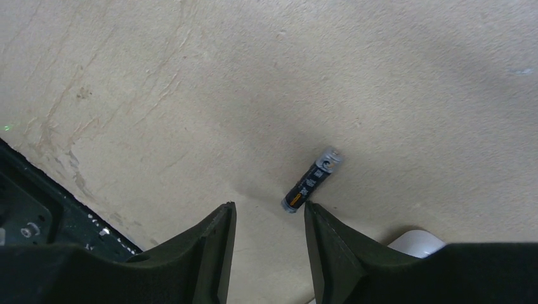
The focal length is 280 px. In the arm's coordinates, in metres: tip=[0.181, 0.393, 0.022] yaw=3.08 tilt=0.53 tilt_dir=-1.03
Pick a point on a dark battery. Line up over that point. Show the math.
Dark battery: at (325, 164)
Where the gripper would land: (276, 195)
Offset right in the image ≈ 0.027 m
Offset up in the image ≈ 0.025 m
Image right, in the arm's axes = (cos(yaw), sin(yaw)) = (cos(3.08), sin(3.08)) = (-0.998, 0.062)
Image up, in the arm's axes = (-sin(yaw), cos(yaw)) = (-0.062, -0.998)
Move = offset right * image right + offset up * image up = 0.027 * (-0.998, 0.062) + 0.025 * (-0.062, -0.998) = (-0.028, -0.023) m
New position = tip + move = (0.181, 0.393) + (-0.028, -0.023) = (0.153, 0.370) m
Length of the move = sqrt((-0.028)^2 + (-0.023)^2) = 0.036 m
Lined up before the move (within 0.02 m)? 0.036 >= 0.02, so no
